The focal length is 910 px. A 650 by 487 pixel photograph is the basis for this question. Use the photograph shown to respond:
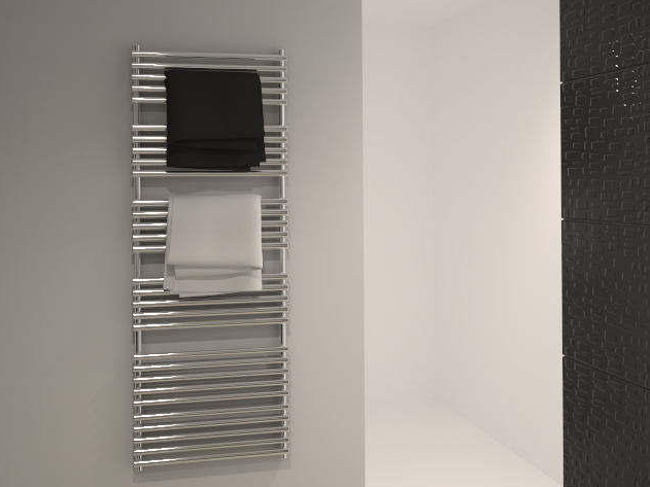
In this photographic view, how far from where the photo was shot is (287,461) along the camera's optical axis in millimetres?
2973

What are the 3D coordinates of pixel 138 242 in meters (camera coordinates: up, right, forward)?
(0.00, -0.56, 2.80)

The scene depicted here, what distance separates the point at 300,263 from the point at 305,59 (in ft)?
2.14

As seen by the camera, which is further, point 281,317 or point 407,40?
point 407,40

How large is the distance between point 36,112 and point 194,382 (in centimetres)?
95

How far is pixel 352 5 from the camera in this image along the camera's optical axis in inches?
115

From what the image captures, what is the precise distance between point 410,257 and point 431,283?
0.23 meters

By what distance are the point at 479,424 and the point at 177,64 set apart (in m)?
3.46

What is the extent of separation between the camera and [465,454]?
5019 mm

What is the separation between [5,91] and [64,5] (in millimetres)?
308

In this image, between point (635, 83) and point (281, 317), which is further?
point (281, 317)

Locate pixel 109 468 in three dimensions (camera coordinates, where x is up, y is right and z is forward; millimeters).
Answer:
(-678, -648, 2852)

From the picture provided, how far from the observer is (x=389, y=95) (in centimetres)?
606

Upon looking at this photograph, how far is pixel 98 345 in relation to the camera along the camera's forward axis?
9.25 feet

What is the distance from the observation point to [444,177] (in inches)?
235

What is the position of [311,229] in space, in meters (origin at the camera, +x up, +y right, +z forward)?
(0.05, -0.04, 2.94)

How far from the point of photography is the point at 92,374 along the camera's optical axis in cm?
282

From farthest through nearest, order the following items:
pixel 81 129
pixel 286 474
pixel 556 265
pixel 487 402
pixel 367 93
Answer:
pixel 367 93
pixel 487 402
pixel 556 265
pixel 286 474
pixel 81 129

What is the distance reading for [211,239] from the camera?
278 centimetres

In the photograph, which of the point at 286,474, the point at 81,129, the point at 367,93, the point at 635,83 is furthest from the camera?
the point at 367,93

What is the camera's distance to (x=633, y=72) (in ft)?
5.15

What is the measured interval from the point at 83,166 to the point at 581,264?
160 centimetres

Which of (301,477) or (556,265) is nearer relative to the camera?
(301,477)
